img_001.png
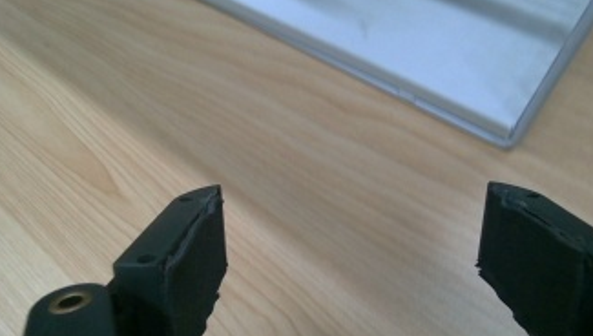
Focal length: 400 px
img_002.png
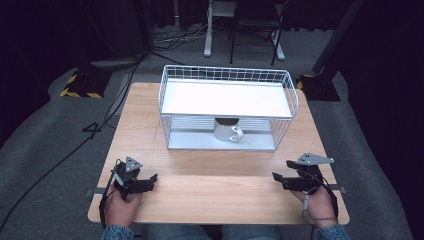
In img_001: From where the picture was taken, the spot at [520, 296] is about 8.1cm away.
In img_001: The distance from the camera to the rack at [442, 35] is 21.6cm.
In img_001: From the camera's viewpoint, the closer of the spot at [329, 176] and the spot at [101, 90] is the spot at [329, 176].
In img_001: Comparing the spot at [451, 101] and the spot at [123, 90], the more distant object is the spot at [123, 90].
